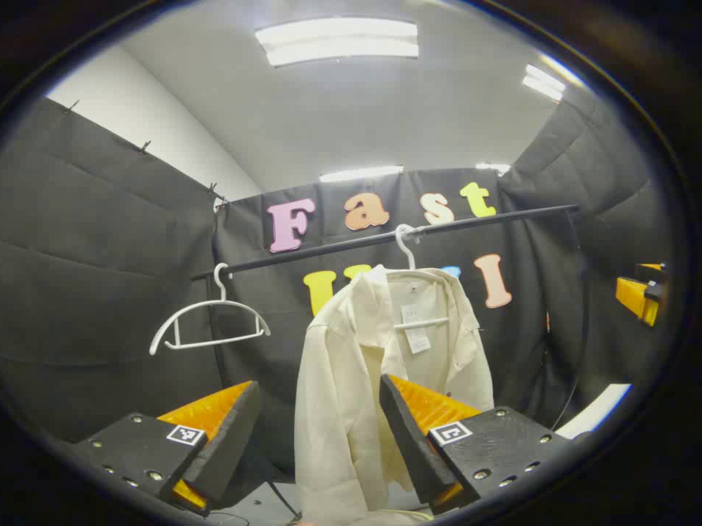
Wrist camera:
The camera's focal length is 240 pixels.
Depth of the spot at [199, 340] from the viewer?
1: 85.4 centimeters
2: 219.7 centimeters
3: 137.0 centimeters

1

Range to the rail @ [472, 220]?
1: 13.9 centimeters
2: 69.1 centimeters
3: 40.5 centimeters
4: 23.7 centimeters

3

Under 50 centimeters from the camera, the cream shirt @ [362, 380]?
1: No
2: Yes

2

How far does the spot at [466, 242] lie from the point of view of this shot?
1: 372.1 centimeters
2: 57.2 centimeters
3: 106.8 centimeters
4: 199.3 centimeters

3

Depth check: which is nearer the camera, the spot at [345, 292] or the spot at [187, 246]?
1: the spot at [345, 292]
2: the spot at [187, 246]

1

